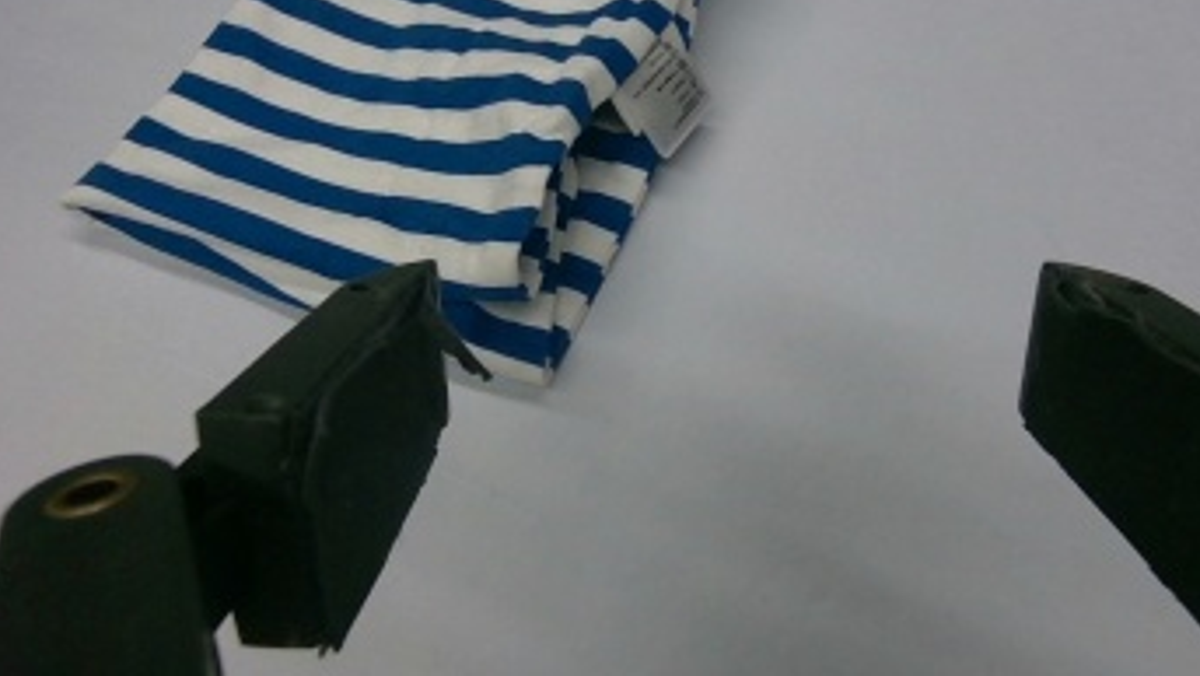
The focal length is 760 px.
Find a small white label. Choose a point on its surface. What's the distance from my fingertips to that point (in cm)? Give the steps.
Where the fingertips would meet: pixel (727, 299), depth ~ 11.2 cm
Small white label: pixel (662, 96), depth ~ 19.9 cm
Forward = object depth - fingertip depth = 19.9 - 11.2 = 8.7 cm
Right of the fingertips ~ -1.0 cm
Down from the fingertips ~ -4.8 cm
Total distance = sqrt(forward**2 + right**2 + down**2) = sqrt(8.7**2 + (-1.0)**2 + (-4.8)**2) = 10.0 cm
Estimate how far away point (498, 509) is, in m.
0.165
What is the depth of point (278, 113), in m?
0.216
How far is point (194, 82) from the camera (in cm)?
22.3
